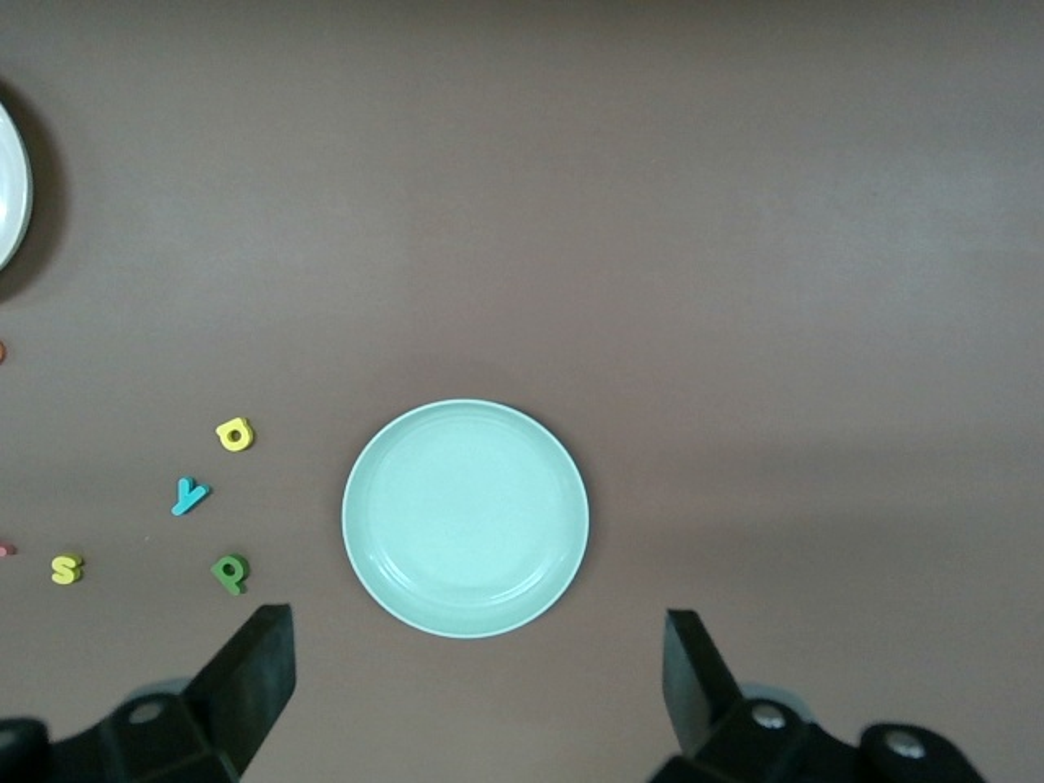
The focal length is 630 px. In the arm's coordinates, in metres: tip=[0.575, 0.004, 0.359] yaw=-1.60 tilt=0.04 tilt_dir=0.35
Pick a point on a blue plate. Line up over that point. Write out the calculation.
Blue plate: at (465, 498)
Spot straight below the gripper: (515, 433)
Offset right in the image ≈ -0.042 m
Offset up in the image ≈ -0.055 m
Image right, in the arm's axes = (cos(yaw), sin(yaw)) = (cos(-1.60), sin(-1.60)) = (-0.029, -1.000)
Image up, in the arm's axes = (-sin(yaw), cos(yaw)) = (1.000, -0.029)
Move = offset right × image right + offset up × image up = -0.042 × (-0.029, -1.000) + (-0.055) × (1.000, -0.029) = (-0.054, 0.044) m
Goal = tip + move = (0.575, 0.004) + (-0.054, 0.044) = (0.521, 0.048) m
Distance to move = √((-0.054)² + 0.044²) = 0.070 m
Already lined up (within 0.02 m)? 0.070 ≥ 0.02, so no
